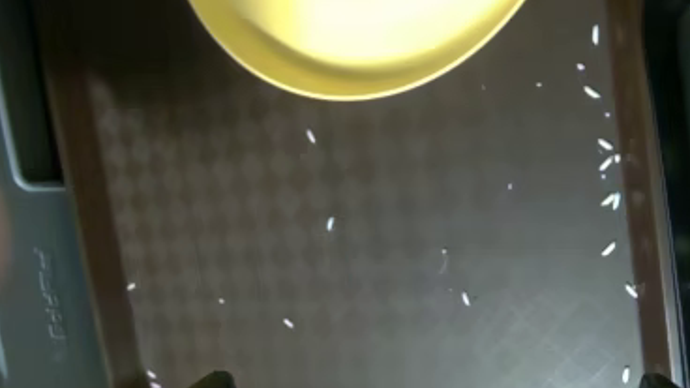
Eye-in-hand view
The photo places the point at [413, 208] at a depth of 26.2 cm.
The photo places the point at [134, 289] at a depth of 35.6 cm.
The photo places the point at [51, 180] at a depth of 35.6 cm.
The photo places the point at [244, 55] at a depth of 27.4 cm.
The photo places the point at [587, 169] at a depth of 22.3 cm.
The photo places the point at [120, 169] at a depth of 34.7 cm.
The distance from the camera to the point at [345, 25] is 26.6 cm.
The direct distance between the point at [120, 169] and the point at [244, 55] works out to 11.6 cm.
